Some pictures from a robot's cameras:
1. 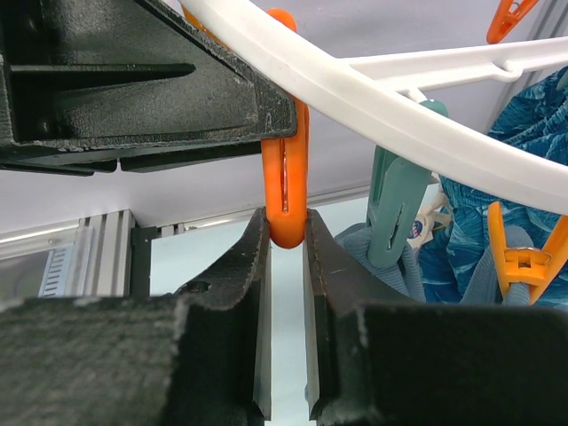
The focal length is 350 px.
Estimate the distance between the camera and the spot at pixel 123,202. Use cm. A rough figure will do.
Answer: 53
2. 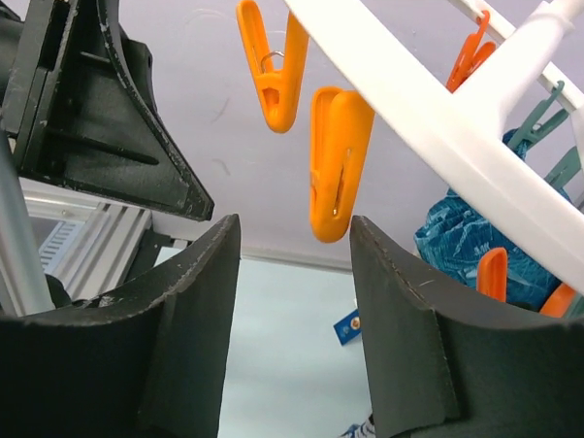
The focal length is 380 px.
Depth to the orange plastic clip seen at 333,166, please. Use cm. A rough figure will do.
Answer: 14
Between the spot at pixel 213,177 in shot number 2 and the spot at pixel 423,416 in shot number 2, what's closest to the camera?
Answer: spot at pixel 423,416 in shot number 2
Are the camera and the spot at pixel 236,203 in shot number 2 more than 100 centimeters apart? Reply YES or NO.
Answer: NO.
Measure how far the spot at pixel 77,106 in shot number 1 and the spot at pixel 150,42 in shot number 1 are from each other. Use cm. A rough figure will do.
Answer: 3
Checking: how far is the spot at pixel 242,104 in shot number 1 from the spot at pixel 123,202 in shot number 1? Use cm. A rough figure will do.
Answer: 50
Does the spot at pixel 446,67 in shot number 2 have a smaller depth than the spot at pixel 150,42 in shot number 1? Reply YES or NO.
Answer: NO.
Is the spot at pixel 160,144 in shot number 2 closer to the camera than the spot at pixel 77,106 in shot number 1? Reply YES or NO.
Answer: NO.
